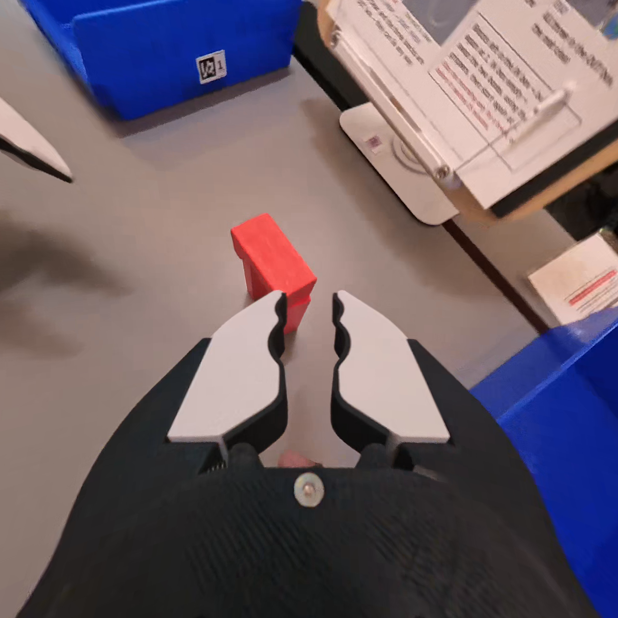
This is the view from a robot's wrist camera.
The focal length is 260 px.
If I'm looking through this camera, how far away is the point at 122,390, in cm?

23.8 centimetres

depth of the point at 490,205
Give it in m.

0.232 metres

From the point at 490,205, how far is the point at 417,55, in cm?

15.8 centimetres

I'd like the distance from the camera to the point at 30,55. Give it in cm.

33.5 centimetres

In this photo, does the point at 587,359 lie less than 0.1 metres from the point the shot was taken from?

No

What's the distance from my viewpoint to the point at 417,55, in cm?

24.5 centimetres

